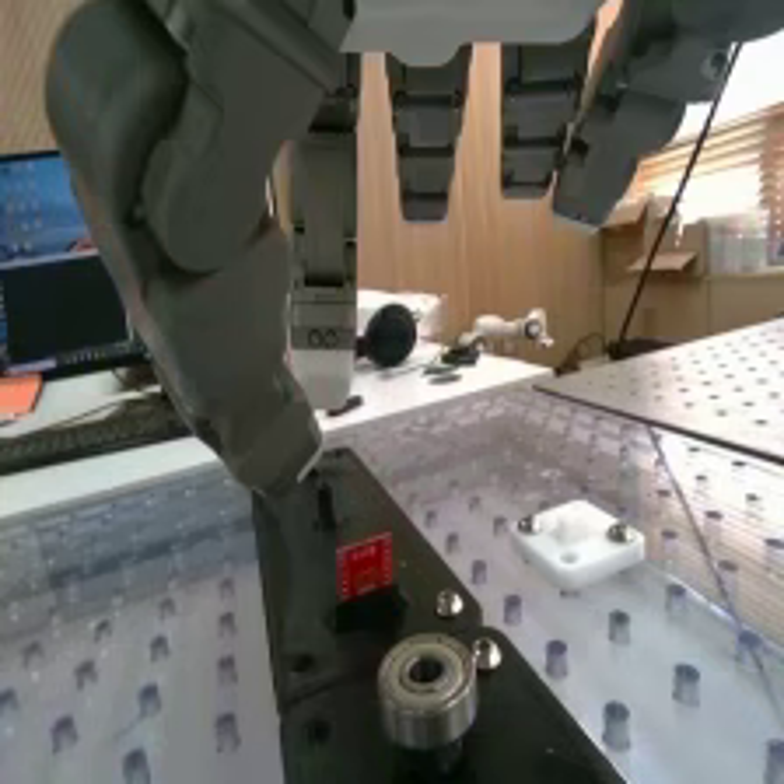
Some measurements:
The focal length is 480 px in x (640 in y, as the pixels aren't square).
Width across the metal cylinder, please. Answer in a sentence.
I'd say 2 cm.

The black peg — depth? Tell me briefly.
23 cm, roughly.

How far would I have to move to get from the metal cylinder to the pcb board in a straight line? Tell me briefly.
Looks like 6 cm.

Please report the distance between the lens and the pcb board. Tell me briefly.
Close to 16 cm.

